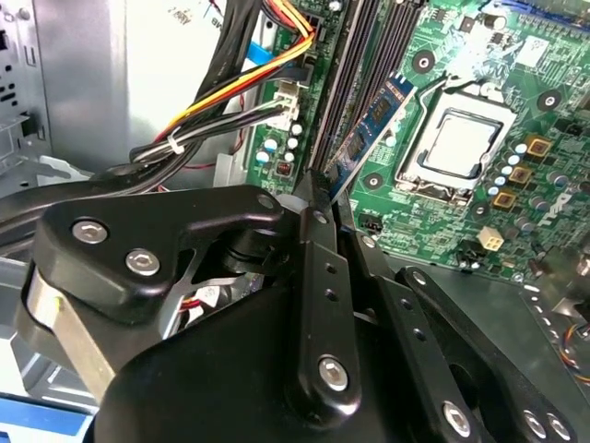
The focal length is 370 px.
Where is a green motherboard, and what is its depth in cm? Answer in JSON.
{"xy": [514, 65], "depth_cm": 19.3}
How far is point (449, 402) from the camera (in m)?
0.068
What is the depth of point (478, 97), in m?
0.199
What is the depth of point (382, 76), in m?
0.196
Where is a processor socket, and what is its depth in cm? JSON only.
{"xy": [462, 134], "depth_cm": 21.0}
